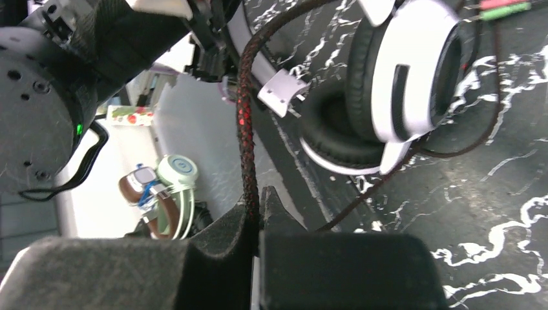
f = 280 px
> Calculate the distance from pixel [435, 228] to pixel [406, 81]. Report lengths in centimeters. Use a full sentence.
The straight-line distance between pixel [435, 228] and pixel [406, 81] is 24 centimeters.
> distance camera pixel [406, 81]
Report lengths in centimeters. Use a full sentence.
The depth of pixel [406, 81] is 17 centimeters.
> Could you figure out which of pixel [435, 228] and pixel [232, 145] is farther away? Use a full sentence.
Comparing pixel [232, 145] and pixel [435, 228], the more distant object is pixel [232, 145].
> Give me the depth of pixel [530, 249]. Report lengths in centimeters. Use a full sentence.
In camera coordinates, pixel [530, 249] has a depth of 27 centimeters.
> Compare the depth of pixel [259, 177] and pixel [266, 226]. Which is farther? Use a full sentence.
Between pixel [259, 177] and pixel [266, 226], the greater distance from the camera belongs to pixel [259, 177].
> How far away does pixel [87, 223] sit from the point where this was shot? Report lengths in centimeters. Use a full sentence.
Pixel [87, 223] appears at a camera distance of 134 centimeters.
